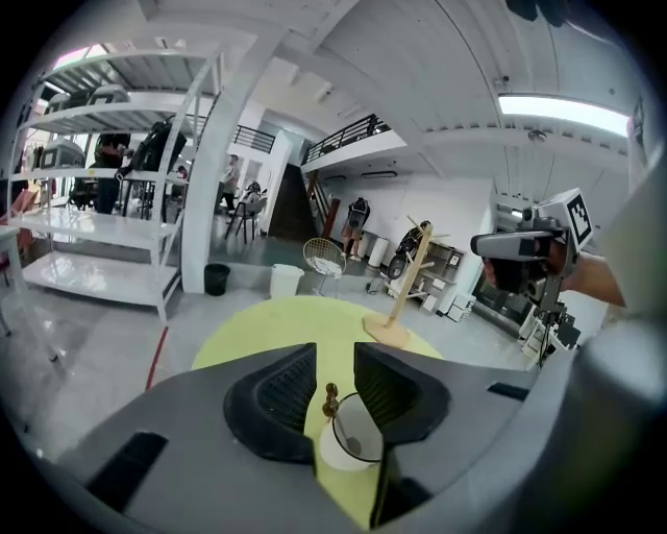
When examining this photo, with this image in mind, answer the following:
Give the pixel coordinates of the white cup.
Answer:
(349, 445)

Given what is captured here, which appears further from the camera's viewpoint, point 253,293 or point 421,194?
point 421,194

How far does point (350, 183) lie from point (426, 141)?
127.64 inches

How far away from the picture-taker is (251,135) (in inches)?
181.24

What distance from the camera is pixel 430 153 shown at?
2149 millimetres

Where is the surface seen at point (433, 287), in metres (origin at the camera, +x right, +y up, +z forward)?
(1.720, -0.374, 2.472)

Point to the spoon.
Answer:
(335, 408)

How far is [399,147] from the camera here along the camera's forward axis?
2232 millimetres

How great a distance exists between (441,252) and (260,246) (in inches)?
125.90

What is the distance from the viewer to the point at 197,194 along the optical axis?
0.977m

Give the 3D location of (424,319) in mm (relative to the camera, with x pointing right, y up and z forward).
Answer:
(1455, -868, 2262)

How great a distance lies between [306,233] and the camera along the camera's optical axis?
394.9cm

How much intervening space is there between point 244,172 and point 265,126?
7.746 feet

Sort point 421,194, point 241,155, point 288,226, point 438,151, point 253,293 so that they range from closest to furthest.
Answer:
1. point 253,293
2. point 438,151
3. point 421,194
4. point 288,226
5. point 241,155

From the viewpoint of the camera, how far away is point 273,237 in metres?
3.172

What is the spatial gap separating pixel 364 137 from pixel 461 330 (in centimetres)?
487.1

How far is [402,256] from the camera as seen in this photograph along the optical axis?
8.674ft

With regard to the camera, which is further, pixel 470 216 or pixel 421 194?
pixel 421 194

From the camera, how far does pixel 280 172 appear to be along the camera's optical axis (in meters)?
2.826
